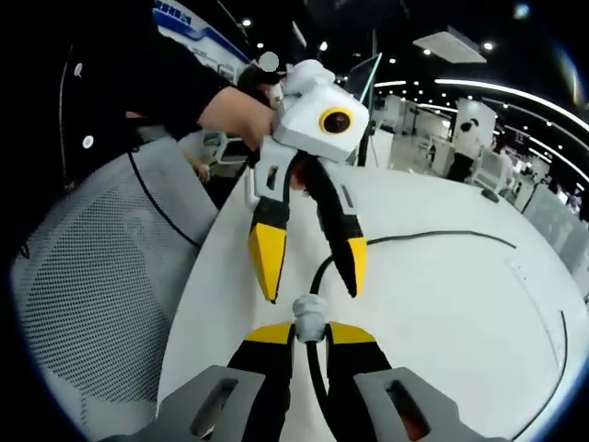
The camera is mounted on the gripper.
If you measured from the camera, would the surface at (386, 329) or the surface at (456, 166) be closer?
The surface at (386, 329)

Who is nearer to the camera, the surface at (421, 148) or the surface at (202, 244)?
The surface at (202, 244)

Which is further into the scene, the surface at (444, 317) or the surface at (456, 256)?
The surface at (456, 256)

Estimate the distance that separates the surface at (386, 329) and the surface at (202, 244). A rough figure will do.
28 cm

